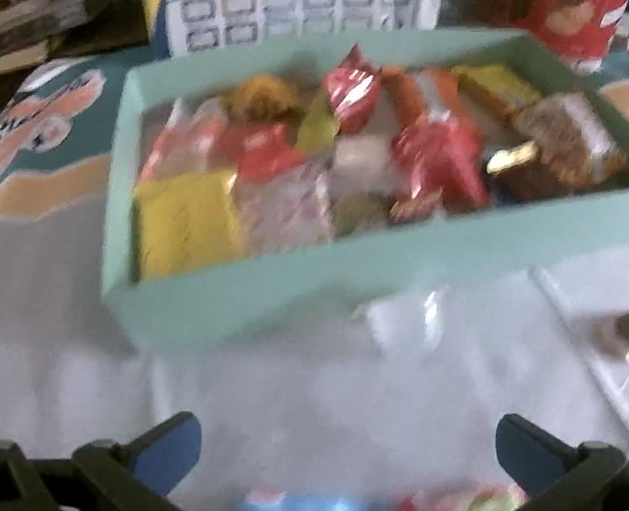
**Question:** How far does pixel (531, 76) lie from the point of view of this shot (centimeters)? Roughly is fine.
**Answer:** 40 cm

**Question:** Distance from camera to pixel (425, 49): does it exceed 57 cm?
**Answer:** nope

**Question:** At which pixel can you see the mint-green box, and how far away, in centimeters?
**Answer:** (404, 273), 24 cm

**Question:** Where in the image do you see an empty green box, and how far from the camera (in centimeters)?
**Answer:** no empty green box visible

